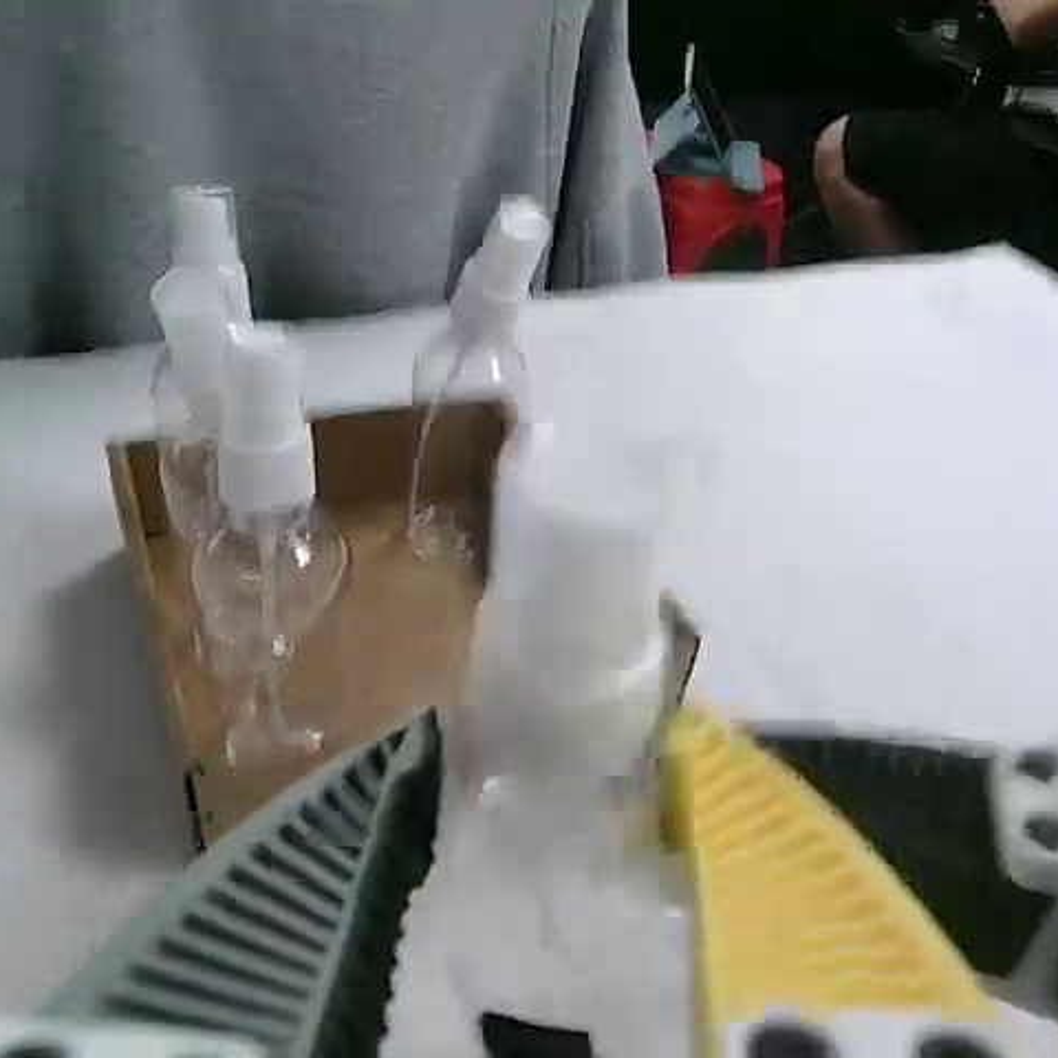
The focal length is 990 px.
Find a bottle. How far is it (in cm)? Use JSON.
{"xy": [477, 362], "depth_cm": 34.1}
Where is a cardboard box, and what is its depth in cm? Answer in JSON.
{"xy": [408, 607], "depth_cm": 36.0}
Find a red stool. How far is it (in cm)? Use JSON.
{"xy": [706, 210], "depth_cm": 172.5}
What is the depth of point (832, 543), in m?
0.416
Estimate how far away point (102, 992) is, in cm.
7.8
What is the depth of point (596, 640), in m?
0.114
